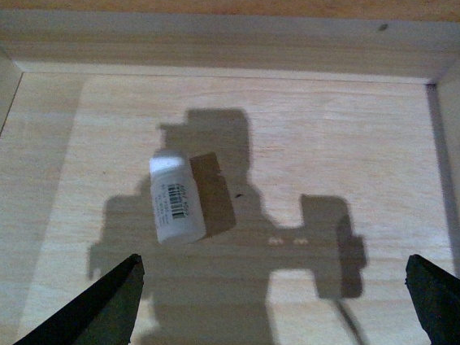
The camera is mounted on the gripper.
How much further along its pointing direction must the tool tip go to reach the level of the bottle near (177, 199)? 9 cm
Relative to the gripper, how far over to the left or right is the bottle near (177, 199)? left by 5 cm
